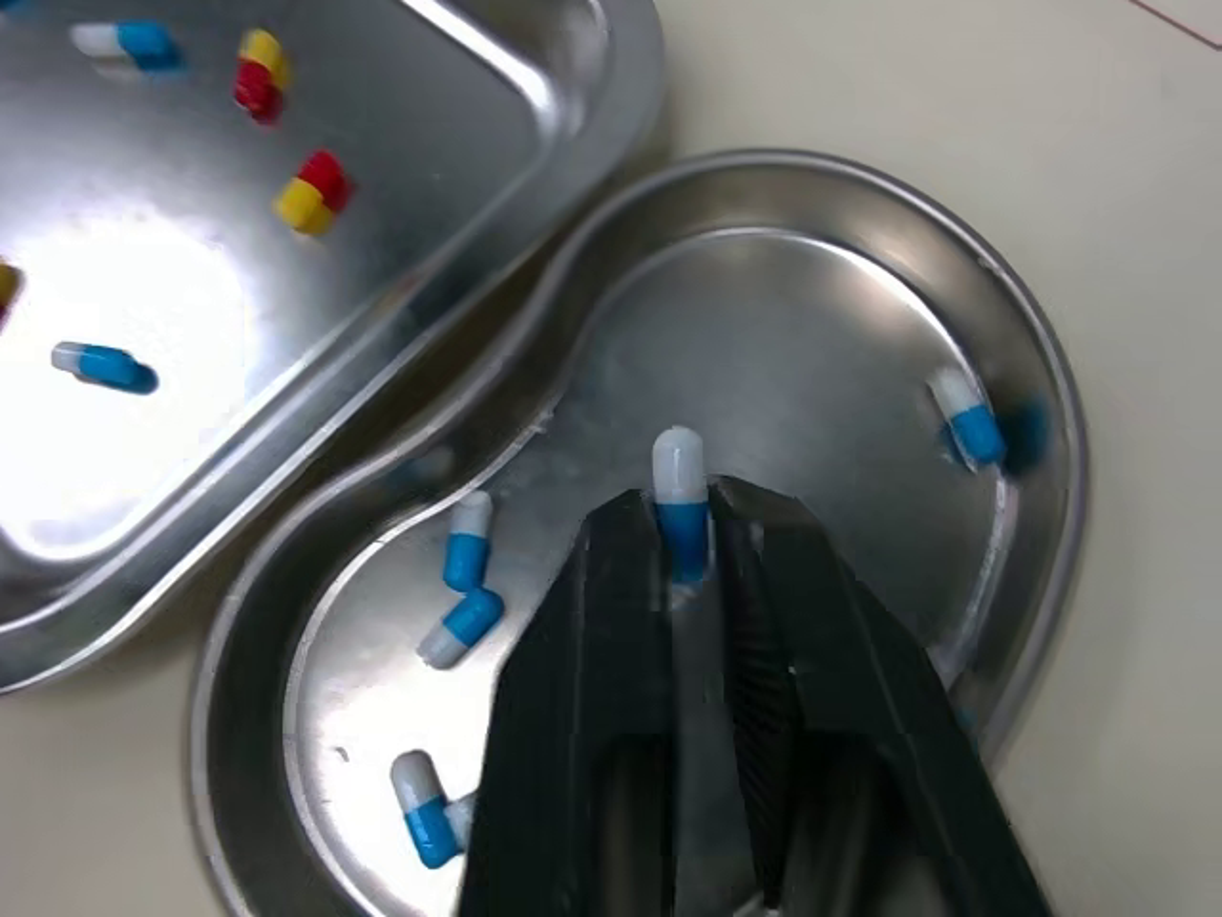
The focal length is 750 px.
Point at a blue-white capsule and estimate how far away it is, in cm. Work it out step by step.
Position in the image: (464, 568)
Edges: (462, 591), (476, 491)
Apparent size = sqrt((476 - 462)^2 + (591 - 491)^2) = 101 px
Physical size: about 1.9 cm
Depth = focal length * physical size / apparent size = 750 * 1.9 / 101 = 14.1 cm
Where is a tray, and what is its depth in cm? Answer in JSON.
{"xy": [766, 300], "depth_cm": 16.0}
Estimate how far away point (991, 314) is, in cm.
14.5
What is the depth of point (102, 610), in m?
0.128
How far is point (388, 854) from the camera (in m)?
0.132
